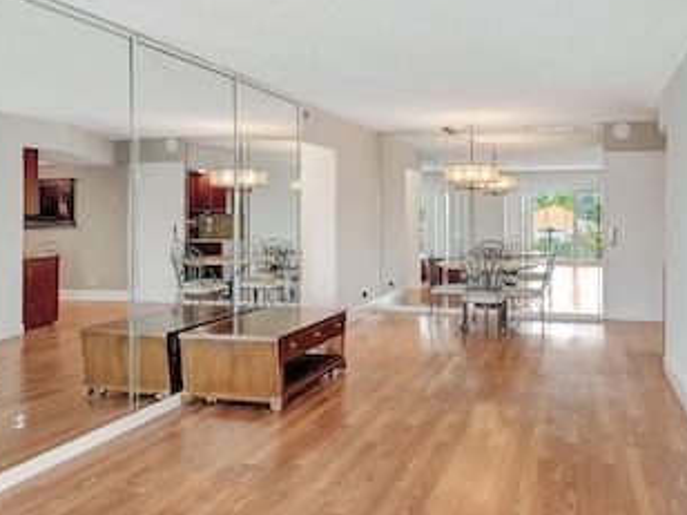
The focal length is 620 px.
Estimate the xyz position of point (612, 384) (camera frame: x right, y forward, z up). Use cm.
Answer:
(217, 479, -102)

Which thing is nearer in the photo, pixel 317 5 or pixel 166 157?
pixel 317 5

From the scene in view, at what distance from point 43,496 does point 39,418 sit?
546 millimetres

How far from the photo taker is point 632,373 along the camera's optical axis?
509 cm

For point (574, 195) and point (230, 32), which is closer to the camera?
point (230, 32)

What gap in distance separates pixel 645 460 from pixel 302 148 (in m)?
4.75

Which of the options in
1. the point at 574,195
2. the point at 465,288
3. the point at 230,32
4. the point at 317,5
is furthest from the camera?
the point at 574,195

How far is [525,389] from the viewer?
476cm

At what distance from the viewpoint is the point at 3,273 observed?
3.52 meters

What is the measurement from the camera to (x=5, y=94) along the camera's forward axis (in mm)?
3484

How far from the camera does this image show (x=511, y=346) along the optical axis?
631cm

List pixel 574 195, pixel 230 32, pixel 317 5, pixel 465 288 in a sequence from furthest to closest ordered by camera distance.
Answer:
pixel 574 195, pixel 465 288, pixel 230 32, pixel 317 5

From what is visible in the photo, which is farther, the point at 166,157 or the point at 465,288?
the point at 465,288

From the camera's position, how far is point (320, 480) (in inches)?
129

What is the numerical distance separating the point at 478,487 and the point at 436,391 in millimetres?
1726

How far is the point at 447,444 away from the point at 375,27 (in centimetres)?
258

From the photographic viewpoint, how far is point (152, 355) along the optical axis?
14.8ft

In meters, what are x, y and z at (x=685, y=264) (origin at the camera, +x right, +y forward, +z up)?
(2.45, 4.15, -0.05)

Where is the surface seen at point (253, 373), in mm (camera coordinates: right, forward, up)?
(-583, 4489, -790)

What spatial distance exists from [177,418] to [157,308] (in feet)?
2.46

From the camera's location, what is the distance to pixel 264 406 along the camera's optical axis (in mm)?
4584

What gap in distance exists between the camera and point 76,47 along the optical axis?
3.87 meters

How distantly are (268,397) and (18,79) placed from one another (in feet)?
8.00
